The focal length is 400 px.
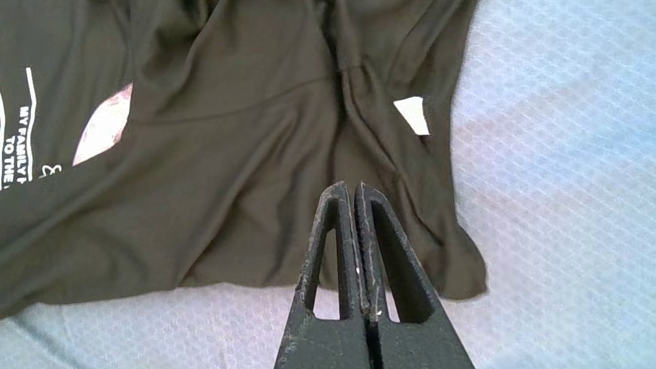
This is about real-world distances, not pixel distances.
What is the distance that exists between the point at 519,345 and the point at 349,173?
16.0cm

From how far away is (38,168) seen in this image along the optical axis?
278 millimetres

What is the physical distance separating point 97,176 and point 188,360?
0.487ft

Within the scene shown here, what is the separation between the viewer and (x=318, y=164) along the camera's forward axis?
0.252 metres

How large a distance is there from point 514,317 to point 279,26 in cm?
24.3

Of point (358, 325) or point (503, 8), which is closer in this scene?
point (358, 325)

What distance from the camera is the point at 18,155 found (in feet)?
0.920

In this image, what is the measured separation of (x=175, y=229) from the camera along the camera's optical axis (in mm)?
264

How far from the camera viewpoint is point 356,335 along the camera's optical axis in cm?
7.9

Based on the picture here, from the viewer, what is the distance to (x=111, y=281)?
0.896ft

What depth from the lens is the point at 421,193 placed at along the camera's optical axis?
0.742ft

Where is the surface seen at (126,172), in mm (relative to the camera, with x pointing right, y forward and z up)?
(-134, 261, 8)

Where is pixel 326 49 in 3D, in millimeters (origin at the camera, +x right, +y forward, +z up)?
(-1, 249, 83)

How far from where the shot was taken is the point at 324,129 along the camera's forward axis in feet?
0.821

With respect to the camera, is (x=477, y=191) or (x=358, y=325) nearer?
(x=358, y=325)

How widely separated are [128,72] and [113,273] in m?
0.139

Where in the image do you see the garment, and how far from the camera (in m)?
[217,162], 0.260 m

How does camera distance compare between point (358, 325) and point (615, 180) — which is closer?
point (358, 325)
